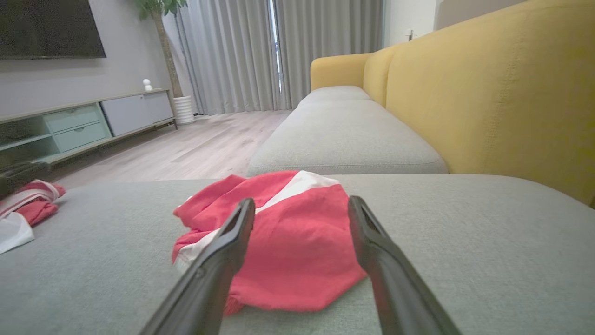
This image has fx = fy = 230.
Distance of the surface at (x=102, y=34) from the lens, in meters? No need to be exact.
Roughly 2.3 m.
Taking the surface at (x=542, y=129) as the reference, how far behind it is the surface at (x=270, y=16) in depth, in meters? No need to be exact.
Approximately 2.7 m.
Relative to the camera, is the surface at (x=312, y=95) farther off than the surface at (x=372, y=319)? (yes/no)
yes
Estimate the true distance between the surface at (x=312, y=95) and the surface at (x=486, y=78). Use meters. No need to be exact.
Best guess: 1.7 m.
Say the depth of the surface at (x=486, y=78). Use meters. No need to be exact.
It's 0.5 m away.
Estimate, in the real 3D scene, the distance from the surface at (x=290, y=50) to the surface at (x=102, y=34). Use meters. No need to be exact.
It's about 2.2 m.
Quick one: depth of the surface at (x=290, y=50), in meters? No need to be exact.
Maybe 3.3 m.
